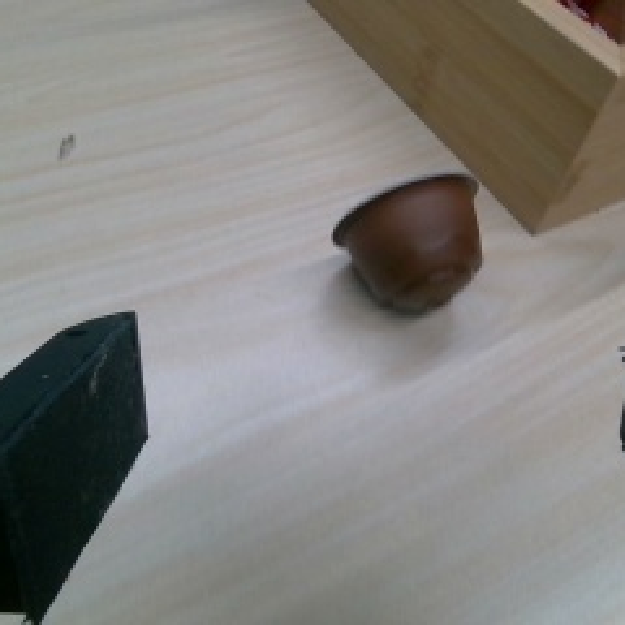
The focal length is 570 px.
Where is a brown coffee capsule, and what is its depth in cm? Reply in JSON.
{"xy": [407, 235], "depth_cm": 18.1}
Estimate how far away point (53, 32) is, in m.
0.30
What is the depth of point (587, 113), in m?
0.19
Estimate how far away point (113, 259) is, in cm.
21.2
